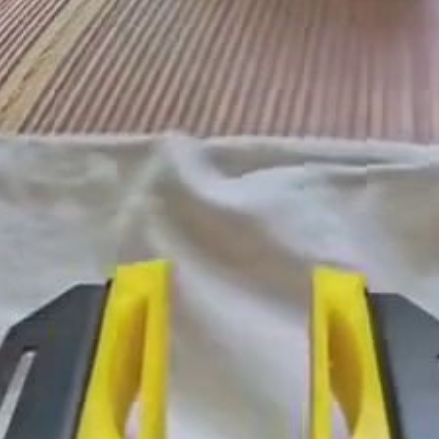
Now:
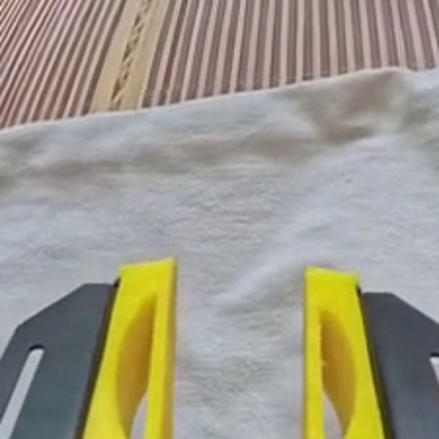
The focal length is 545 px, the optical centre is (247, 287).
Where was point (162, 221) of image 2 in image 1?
out of view
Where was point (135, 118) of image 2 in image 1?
[3, 137]
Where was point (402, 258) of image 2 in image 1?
[172, 298]
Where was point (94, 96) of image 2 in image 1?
out of view
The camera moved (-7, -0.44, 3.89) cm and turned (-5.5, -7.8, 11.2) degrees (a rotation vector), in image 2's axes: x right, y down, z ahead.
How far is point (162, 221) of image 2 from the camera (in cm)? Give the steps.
In image 1: out of view, so can't triangulate
Depth by eye ≈ 28.2 cm
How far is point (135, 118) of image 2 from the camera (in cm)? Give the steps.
In image 1: (3, 137)
Lens distortion: too large to triangulate
Depth by eye ≈ 30.4 cm
